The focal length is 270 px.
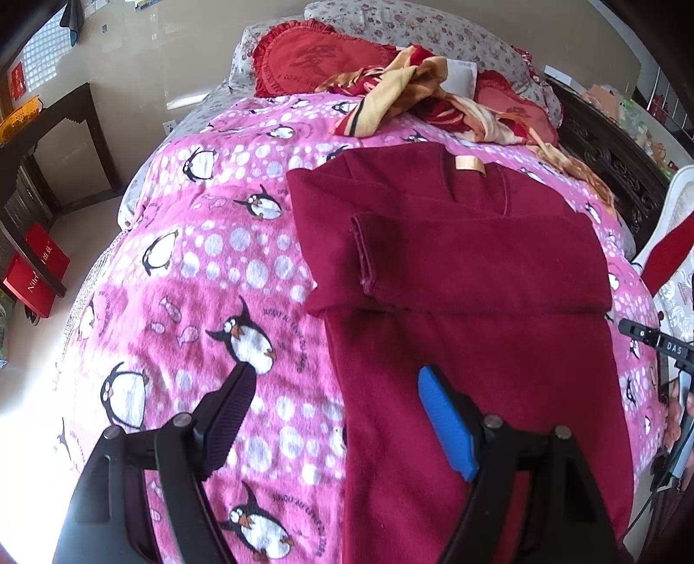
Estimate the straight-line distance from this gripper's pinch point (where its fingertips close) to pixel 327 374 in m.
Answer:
0.06

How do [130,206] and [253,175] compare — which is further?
[130,206]

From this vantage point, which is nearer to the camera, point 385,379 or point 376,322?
point 385,379

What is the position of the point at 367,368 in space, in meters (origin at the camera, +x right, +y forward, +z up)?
(0.021, 0.168, -0.047)

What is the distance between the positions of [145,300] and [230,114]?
43.6cm

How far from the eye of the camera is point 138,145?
100.3cm

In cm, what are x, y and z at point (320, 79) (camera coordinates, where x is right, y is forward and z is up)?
(-3.8, 52.1, 56.8)

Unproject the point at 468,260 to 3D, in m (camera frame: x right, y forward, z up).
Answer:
(0.128, 0.231, 0.035)

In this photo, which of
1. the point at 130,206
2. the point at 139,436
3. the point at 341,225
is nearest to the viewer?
the point at 139,436

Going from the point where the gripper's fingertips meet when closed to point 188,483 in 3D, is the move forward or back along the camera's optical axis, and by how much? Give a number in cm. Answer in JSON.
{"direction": "back", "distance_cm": 8.4}

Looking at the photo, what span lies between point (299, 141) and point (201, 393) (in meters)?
0.29

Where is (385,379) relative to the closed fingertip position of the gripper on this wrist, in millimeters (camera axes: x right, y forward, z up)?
(33, 36, -20)

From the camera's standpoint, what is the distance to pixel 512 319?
0.21 metres

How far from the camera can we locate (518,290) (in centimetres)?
21.3

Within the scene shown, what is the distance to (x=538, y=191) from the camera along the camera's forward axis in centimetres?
26.6

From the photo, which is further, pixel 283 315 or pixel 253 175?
pixel 253 175

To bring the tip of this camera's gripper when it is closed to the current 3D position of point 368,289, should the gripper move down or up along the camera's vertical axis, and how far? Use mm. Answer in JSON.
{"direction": "up", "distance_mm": 40}

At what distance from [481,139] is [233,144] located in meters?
0.38

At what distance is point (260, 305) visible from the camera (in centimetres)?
20.2

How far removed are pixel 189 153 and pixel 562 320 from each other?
0.49 meters

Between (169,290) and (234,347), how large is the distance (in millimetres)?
75

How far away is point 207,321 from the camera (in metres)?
0.18

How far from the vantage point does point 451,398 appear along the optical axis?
84 millimetres

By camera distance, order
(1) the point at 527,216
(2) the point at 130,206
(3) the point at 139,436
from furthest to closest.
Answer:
(2) the point at 130,206, (1) the point at 527,216, (3) the point at 139,436

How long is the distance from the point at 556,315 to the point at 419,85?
1.165 feet

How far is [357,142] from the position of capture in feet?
0.92

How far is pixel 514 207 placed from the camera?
26.6 centimetres
